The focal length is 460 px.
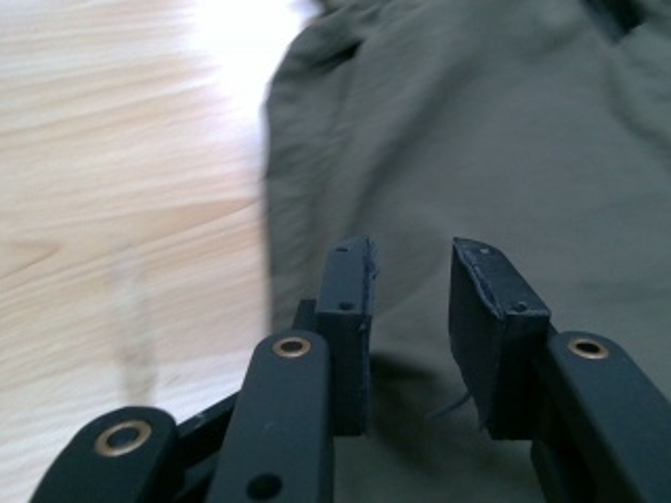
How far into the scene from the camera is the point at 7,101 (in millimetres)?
209

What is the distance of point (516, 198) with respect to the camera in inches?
7.80

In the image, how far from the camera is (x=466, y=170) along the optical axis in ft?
0.672

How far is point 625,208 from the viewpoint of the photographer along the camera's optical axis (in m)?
0.200

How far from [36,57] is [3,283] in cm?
12.7

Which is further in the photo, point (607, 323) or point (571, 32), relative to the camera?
point (571, 32)

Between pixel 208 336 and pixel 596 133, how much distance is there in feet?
0.700

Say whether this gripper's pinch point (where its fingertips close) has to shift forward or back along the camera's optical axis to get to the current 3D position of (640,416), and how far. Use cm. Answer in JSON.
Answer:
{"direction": "back", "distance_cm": 5.9}

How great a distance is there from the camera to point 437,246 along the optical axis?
0.180m

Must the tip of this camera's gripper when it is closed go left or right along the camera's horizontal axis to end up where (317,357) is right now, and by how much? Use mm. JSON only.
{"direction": "left", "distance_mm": 21}

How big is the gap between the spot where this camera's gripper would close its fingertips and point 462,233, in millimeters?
81

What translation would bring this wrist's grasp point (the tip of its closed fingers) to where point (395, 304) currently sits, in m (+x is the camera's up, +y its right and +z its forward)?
(-0.012, 0.003, 0.053)

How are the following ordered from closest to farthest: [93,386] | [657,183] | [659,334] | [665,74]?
[93,386], [659,334], [657,183], [665,74]

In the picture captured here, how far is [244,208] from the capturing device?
0.184 meters

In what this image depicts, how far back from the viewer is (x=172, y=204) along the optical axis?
7.20 inches

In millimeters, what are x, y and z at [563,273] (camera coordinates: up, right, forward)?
(-9, 92, 178)

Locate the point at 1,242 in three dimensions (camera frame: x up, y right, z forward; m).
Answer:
(0.003, -0.117, 0.169)

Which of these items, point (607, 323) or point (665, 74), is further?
point (665, 74)

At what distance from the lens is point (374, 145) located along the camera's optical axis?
205 millimetres

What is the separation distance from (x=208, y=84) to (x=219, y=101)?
0.014 m

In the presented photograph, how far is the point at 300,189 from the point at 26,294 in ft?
0.336

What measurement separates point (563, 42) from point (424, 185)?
164mm

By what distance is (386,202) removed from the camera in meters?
0.191

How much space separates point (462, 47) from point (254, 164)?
14.4cm

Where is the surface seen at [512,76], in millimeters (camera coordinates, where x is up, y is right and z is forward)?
(99, 100, 249)

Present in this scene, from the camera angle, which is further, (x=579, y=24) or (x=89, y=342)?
(x=579, y=24)

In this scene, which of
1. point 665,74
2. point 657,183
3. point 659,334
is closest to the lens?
point 659,334
